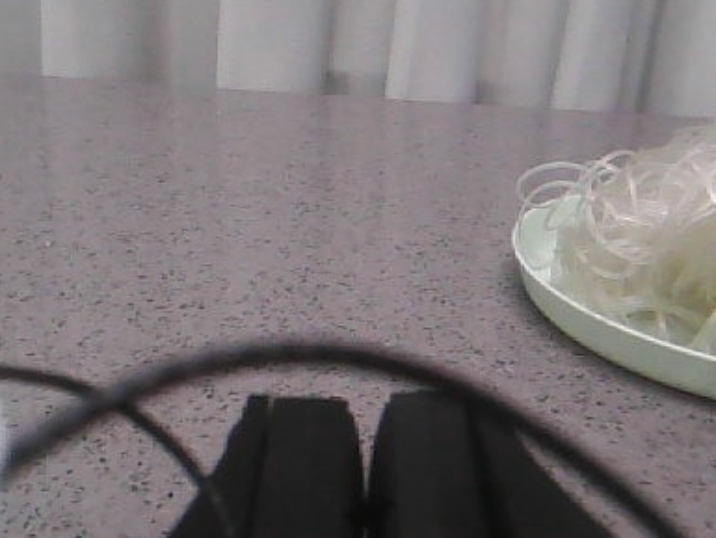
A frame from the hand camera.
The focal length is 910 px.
* **the spot at pixel (92, 254) camera distance:** 0.400 meters
* **the spot at pixel (106, 270) distance from viewpoint:** 0.384 meters
* **more distant of the spot at pixel (642, 315) / the spot at pixel (305, 252):** The spot at pixel (305, 252)
